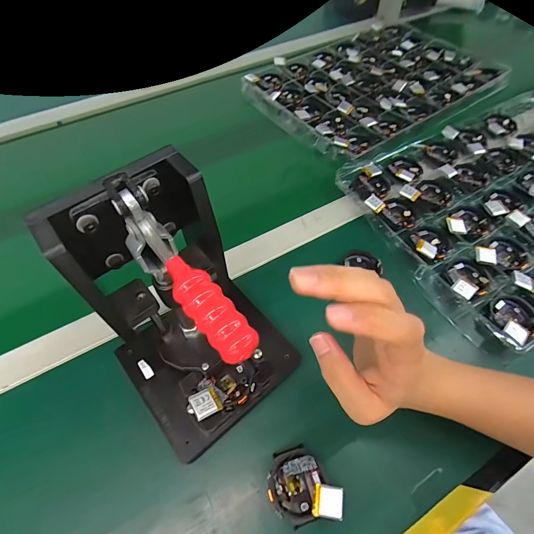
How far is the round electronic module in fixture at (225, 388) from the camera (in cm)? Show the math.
Edges: (186, 408), (255, 382)
Physical size ~ 6.5 cm
Apparent size = sqrt((255 - 186)**2 + (408 - 382)**2) = 74 px
Focal length ~ 330 px
Depth = focal length * physical size / apparent size = 330 * 6.5 / 74 = 29.0 cm
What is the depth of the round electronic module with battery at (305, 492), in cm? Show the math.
Edges: (300, 444), (300, 527)
Physical size ~ 6.9 cm
Apparent size = 527 - 444 = 83 px
Depth = focal length * physical size / apparent size = 330 * 6.9 / 83 = 27.4 cm
